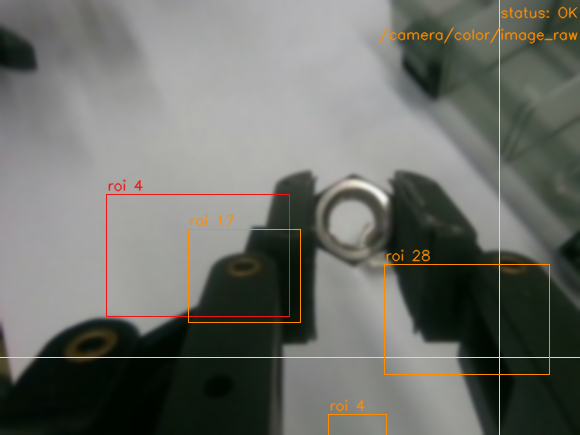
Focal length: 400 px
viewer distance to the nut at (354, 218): 18.5 centimetres
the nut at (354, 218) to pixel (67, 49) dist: 23.8 centimetres
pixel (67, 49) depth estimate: 28.4 centimetres
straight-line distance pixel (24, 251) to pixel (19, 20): 19.1 centimetres
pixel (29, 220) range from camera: 23.5 centimetres
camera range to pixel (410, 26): 17.6 centimetres
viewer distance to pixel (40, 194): 24.0 centimetres
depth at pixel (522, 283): 6.5 centimetres
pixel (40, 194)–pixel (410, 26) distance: 22.2 centimetres
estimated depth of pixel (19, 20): 30.9 centimetres
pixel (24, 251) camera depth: 22.8 centimetres
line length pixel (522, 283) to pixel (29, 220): 25.2 centimetres
